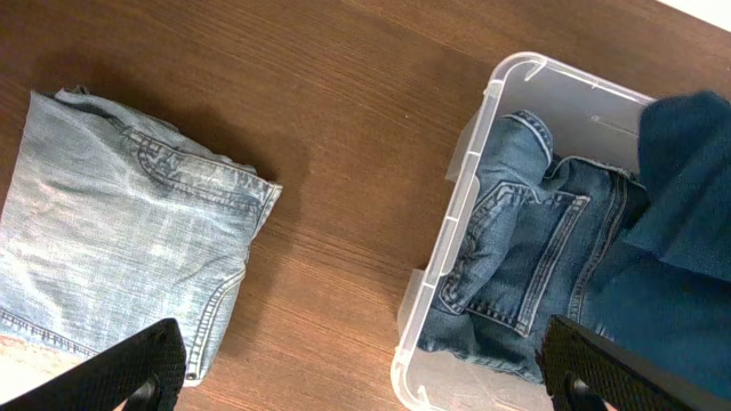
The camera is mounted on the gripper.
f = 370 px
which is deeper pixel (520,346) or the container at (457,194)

Pixel (520,346)

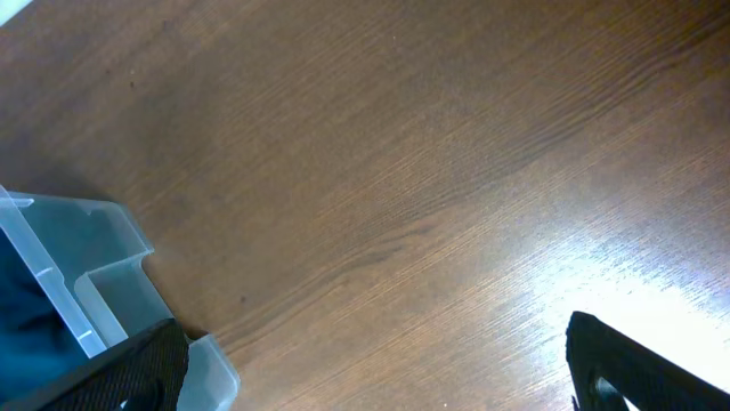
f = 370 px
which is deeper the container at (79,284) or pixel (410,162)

Pixel (410,162)

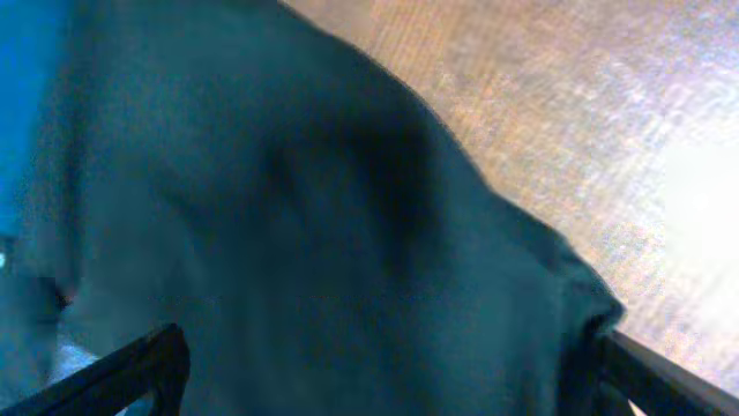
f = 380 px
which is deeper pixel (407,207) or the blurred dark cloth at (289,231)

The blurred dark cloth at (289,231)

